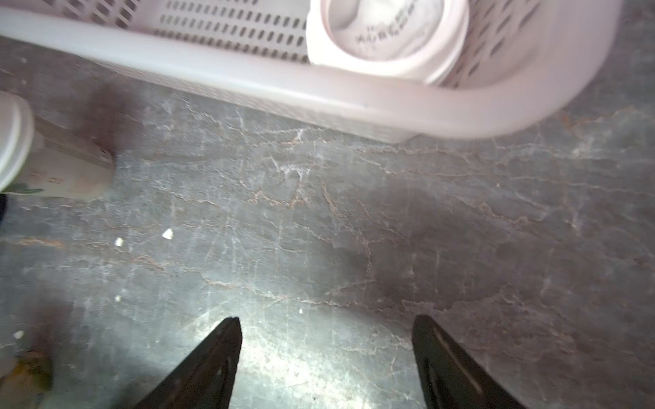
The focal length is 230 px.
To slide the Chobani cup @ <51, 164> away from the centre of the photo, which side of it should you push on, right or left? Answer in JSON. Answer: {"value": "right"}
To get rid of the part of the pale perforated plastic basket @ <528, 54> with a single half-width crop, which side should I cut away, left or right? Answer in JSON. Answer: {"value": "right"}
